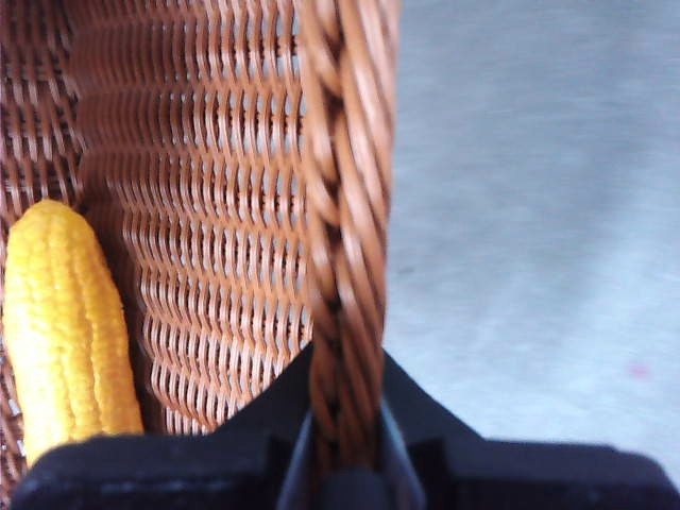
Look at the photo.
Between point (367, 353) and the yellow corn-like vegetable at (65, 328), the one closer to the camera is point (367, 353).
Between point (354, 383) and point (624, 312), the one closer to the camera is point (354, 383).
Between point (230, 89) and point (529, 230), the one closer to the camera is point (230, 89).
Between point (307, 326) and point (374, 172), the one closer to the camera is point (374, 172).
